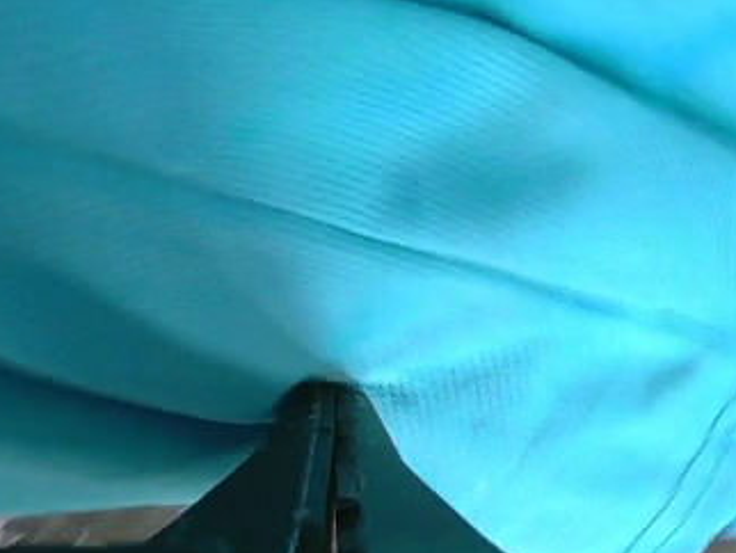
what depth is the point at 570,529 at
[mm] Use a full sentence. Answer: Looking through the camera, the point at 570,529 is about 198 mm away.
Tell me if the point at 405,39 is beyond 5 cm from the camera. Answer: Yes
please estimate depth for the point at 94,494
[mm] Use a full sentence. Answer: The camera is separated from the point at 94,494 by 134 mm.
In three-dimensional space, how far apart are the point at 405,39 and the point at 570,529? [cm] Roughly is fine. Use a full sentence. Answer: The direct distance between the point at 405,39 and the point at 570,529 works out to 13 cm.
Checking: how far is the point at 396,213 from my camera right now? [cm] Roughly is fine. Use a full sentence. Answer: The point at 396,213 appears at a camera distance of 13 cm.
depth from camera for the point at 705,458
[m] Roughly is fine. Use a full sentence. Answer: The range from the camera to the point at 705,458 is 0.21 m.
